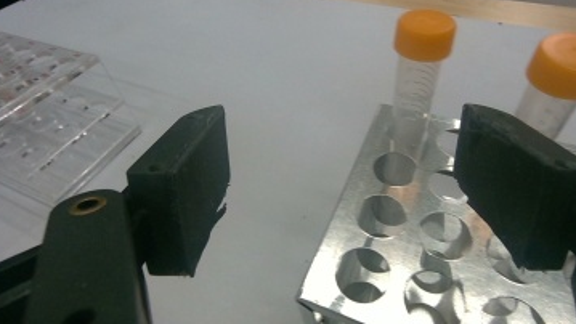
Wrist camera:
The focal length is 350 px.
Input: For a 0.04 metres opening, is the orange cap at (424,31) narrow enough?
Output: yes
